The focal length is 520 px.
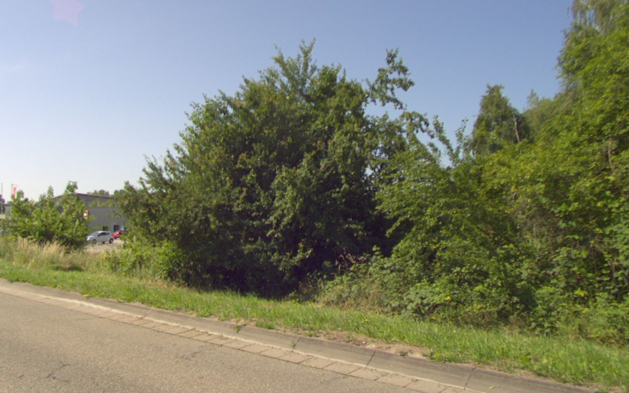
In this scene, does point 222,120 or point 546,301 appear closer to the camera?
point 546,301

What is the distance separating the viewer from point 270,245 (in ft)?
40.2

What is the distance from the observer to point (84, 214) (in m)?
26.4

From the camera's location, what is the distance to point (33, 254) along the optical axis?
21.6 meters

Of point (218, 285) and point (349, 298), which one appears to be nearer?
point (349, 298)

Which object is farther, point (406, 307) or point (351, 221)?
point (351, 221)

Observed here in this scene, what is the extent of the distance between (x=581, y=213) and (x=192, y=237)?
22.5ft

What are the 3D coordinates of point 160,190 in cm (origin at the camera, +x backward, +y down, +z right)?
(-1143, -15, -350)

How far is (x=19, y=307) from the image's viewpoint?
957 cm

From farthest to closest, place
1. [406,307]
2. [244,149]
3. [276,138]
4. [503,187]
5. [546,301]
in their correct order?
1. [276,138]
2. [244,149]
3. [503,187]
4. [406,307]
5. [546,301]

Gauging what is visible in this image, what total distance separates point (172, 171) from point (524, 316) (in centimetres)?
841

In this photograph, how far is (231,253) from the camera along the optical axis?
36.6 ft

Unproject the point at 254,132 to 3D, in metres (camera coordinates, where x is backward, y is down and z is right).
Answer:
(-12.07, -1.45, -1.42)

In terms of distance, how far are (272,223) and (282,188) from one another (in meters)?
0.77

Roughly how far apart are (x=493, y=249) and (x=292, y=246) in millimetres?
4704

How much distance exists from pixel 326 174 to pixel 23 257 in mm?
14480

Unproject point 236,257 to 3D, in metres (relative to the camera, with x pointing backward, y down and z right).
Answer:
(-10.91, 1.26, -1.67)

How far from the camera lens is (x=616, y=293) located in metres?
8.27

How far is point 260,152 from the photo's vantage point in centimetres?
1164

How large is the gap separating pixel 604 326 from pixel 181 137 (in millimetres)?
10683

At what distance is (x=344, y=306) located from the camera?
9.76 meters

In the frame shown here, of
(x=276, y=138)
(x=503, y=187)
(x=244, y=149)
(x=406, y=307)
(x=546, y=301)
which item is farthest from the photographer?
(x=276, y=138)

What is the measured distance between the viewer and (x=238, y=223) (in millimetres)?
11427
